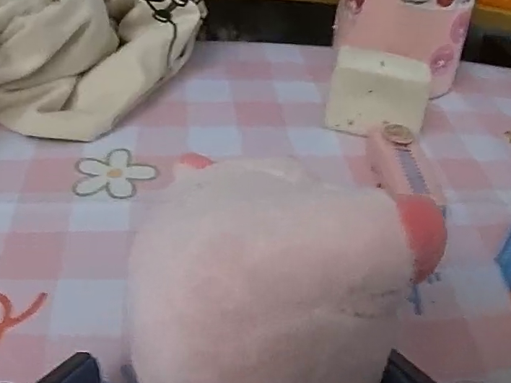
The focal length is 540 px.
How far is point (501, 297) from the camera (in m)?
0.21
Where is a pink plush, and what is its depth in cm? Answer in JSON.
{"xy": [269, 280], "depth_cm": 10.4}
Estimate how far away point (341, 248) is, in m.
0.10
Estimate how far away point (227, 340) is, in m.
0.11
